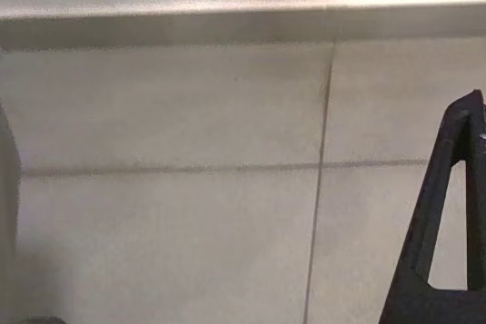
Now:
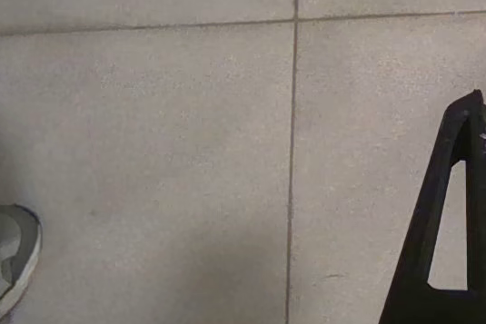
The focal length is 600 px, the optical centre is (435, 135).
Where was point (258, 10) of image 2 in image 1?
[289, 157]
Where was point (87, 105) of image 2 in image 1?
[133, 233]
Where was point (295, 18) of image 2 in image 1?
[320, 163]
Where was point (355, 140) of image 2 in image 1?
[367, 265]
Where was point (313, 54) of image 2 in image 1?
[334, 193]
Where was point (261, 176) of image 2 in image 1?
[280, 296]
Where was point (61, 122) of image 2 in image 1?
[107, 247]
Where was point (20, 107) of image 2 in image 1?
[73, 234]
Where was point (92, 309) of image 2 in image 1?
out of view
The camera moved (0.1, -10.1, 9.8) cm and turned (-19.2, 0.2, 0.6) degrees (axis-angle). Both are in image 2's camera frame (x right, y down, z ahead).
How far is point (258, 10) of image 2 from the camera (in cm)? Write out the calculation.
Match in image 1: (289, 157)
Lens distortion: small
With the camera's turn undone = (289, 157) rotated by (19.2, -0.2, -0.6) degrees = (279, -48)
Shift in y = -48 − 10 = -58 px
Pixels from centre = -48 − 135 = -183 px
Depth = (focal length × move down − pixels from centre × move ahead) ÷ shift = (600 × (-10.1) − (-183) × 9.8) ÷ (-58) = (-6060 − (-1793.4)) ÷ (-58) = -4266.6 ÷ (-58) = 73.6 cm
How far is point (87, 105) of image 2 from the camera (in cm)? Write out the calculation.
Match in image 1: (133, 233)
Lens distortion: small
With the camera's turn undone = (133, 233) rotated by (19.2, -0.2, -0.6) degrees = (130, 33)
Shift in y = 33 − 105 = -72 px
Pixels from centre = 33 − 135 = -102 px
Depth = (focal length × move down − pixels from centre × move ahead) ÷ shift = (600 × (-10.1) − (-102) × 9.8) ÷ (-72) = (-6060 − (-999.6)) ÷ (-72) = -5060.4 ÷ (-72) = 70.3 cm
